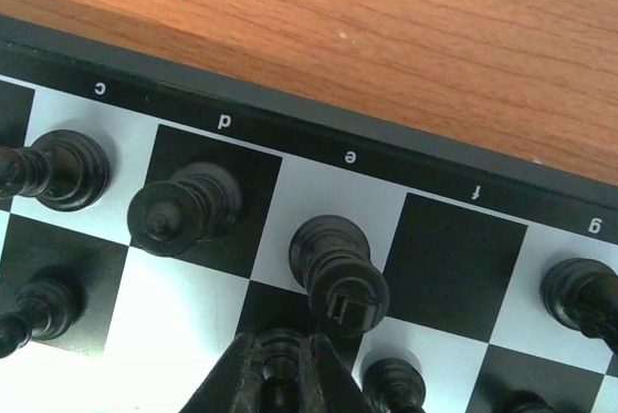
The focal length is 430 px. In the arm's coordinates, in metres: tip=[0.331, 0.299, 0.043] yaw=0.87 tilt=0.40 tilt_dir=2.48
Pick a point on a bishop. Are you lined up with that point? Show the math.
Bishop: pixel (51, 167)
Where the gripper would land: (286, 342)
Offset right in the picture ~ -0.048 m
Offset up in the picture ~ 0.041 m
Picture right, in the arm's axes = (cos(yaw), sin(yaw)) = (cos(0.87), sin(0.87)) = (0.645, 0.764)
Picture up, in the arm's axes = (-sin(yaw), cos(yaw)) = (-0.764, 0.645)
Move = offset right * picture right + offset up * picture up = -0.048 * (0.645, 0.764) + 0.041 * (-0.764, 0.645) = (-0.062, -0.010) m
Target = tip + move = (0.331, 0.299) + (-0.062, -0.010) = (0.269, 0.289) m
Length of the move = sqrt((-0.062)**2 + (-0.010)**2) = 0.063 m
Lined up (within 0.02 m)? 0.063 >= 0.02, so no
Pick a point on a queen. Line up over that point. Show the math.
Queen: pixel (181, 207)
Where the gripper would land: (286, 342)
Offset right in the picture ~ -0.016 m
Offset up in the picture ~ 0.034 m
Picture right, in the arm's axes = (cos(yaw), sin(yaw)) = (cos(0.87), sin(0.87)) = (0.645, 0.764)
Picture up, in the arm's axes = (-sin(yaw), cos(yaw)) = (-0.764, 0.645)
Move = offset right * picture right + offset up * picture up = -0.016 * (0.645, 0.764) + 0.034 * (-0.764, 0.645) = (-0.036, 0.010) m
Target = tip + move = (0.331, 0.299) + (-0.036, 0.010) = (0.295, 0.309) m
Length of the move = sqrt((-0.036)**2 + 0.010**2) = 0.037 m
Lined up before the move (within 0.02 m)? 0.037 >= 0.02, so no
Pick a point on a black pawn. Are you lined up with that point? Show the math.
Black pawn: pixel (278, 363)
Where the gripper would land: (286, 342)
Offset right in the picture ~ -0.002 m
Offset up in the picture ~ -0.004 m
Picture right, in the arm's axes = (cos(yaw), sin(yaw)) = (cos(0.87), sin(0.87)) = (0.645, 0.764)
Picture up, in the arm's axes = (-sin(yaw), cos(yaw)) = (-0.764, 0.645)
Move = offset right * picture right + offset up * picture up = -0.002 * (0.645, 0.764) + (-0.004) * (-0.764, 0.645) = (0.002, -0.004) m
Target = tip + move = (0.331, 0.299) + (0.002, -0.004) = (0.333, 0.295) m
Length of the move = sqrt(0.002**2 + (-0.004)**2) = 0.004 m
Lined up (within 0.02 m)? 0.004 < 0.02, so yes
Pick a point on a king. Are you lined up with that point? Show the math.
King: pixel (341, 274)
Where the gripper would land: (286, 342)
Offset right in the picture ~ 0.010 m
Offset up in the picture ~ 0.023 m
Picture right, in the arm's axes = (cos(yaw), sin(yaw)) = (cos(0.87), sin(0.87)) = (0.645, 0.764)
Picture up, in the arm's axes = (-sin(yaw), cos(yaw)) = (-0.764, 0.645)
Move = offset right * picture right + offset up * picture up = 0.010 * (0.645, 0.764) + 0.023 * (-0.764, 0.645) = (-0.011, 0.022) m
Target = tip + move = (0.331, 0.299) + (-0.011, 0.022) = (0.320, 0.321) m
Length of the move = sqrt((-0.011)**2 + 0.022**2) = 0.025 m
Lined up (within 0.02 m)? 0.025 >= 0.02, so no
